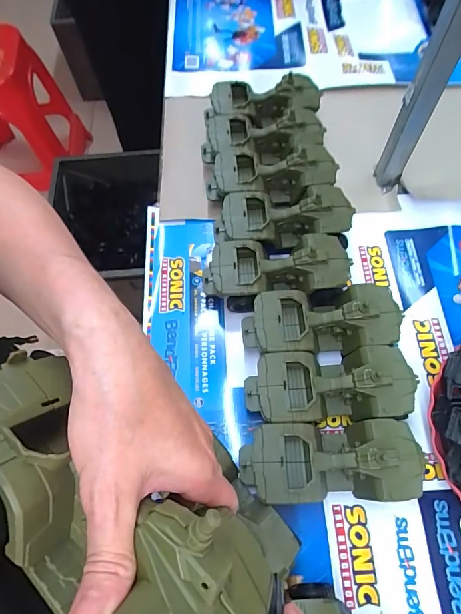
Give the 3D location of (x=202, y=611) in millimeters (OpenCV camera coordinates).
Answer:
(-11, 123, 159)

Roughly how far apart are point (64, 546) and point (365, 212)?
1.865ft

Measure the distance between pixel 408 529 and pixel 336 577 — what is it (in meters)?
0.095

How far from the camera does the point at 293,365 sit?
465mm

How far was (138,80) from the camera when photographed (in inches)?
45.48

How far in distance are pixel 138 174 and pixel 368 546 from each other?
1.133 m

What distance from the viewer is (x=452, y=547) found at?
42.6 centimetres

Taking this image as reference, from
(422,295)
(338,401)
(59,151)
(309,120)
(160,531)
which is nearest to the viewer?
(160,531)

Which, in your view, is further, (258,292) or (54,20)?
(54,20)

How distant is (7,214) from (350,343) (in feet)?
1.256

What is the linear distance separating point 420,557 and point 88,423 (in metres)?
0.428

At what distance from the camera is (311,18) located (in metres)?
0.830

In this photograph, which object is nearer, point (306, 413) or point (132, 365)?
point (132, 365)

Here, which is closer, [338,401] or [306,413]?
[306,413]

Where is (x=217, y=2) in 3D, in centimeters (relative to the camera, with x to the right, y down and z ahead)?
(-2.9, -66.9, 86.2)

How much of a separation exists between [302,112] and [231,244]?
0.267 metres

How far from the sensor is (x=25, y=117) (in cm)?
122.1

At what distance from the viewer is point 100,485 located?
165 mm

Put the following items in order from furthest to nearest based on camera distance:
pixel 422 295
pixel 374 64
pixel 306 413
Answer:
pixel 374 64 → pixel 422 295 → pixel 306 413

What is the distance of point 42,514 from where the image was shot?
0.570ft

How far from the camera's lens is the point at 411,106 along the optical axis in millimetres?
507

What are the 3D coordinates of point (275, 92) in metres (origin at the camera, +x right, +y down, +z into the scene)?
(0.073, -0.347, 0.633)

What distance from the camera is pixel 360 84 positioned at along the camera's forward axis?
72.3 cm
